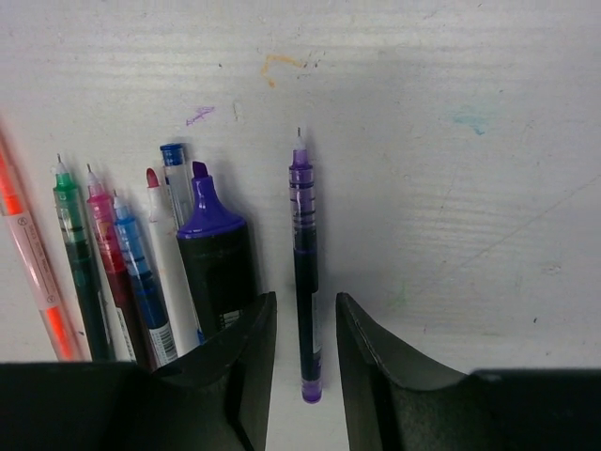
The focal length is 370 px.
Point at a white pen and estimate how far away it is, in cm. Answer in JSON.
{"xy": [173, 262], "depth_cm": 15.7}
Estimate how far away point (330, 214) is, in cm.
14.6
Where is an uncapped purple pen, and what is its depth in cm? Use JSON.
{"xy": [301, 243], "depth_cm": 14.5}
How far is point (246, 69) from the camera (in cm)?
13.3
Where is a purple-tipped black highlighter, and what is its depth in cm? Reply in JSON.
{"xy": [215, 254], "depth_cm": 14.2}
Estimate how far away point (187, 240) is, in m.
0.140
